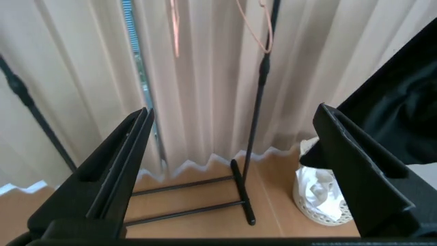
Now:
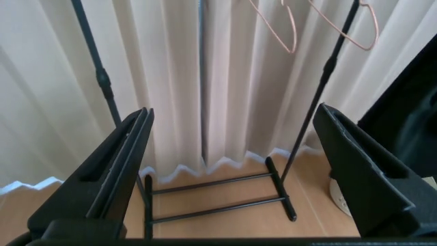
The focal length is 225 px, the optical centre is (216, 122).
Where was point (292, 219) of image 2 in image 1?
[251, 222]
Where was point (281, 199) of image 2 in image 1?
[242, 203]
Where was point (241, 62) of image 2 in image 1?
[185, 65]
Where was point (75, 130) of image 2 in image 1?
[22, 135]
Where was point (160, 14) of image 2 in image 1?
[90, 18]
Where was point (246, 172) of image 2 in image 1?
[210, 175]
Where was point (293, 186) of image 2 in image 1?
[256, 189]
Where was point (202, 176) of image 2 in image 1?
[165, 180]
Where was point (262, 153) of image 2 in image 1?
[225, 155]
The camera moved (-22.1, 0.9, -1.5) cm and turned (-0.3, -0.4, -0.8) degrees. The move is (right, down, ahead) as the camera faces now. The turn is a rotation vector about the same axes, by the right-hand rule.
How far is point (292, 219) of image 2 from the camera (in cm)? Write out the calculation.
In image 1: (251, 222)
Lens distortion: small
With the camera's turn undone = (251, 222) rotated by (0.3, 0.4, 0.8) degrees = (251, 221)
Disparity in x = 251 − 292 = -41 px
Pixels from centre = 251 − 216 = 35 px
Depth = (focal length × move right − pixels from centre × move ahead) ÷ disparity = (225 × (-22.1) − 35 × (-1.5)) ÷ (-41) = (-4972.5 − (-52.5)) ÷ (-41) = -4920 ÷ (-41) = 120.0 cm
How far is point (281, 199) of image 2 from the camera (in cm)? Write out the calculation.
In image 1: (242, 203)
Lens distortion: small
With the camera's turn undone = (242, 203) rotated by (0.3, 0.4, 0.8) degrees = (242, 202)
Disparity in x = 242 − 281 = -39 px
Pixels from centre = 242 − 216 = 26 px
Depth = (focal length × move right − pixels from centre × move ahead) ÷ disparity = (225 × (-22.1) − 26 × (-1.5)) ÷ (-39) = (-4972.5 − (-39)) ÷ (-39) = -4933.5 ÷ (-39) = 126.5 cm
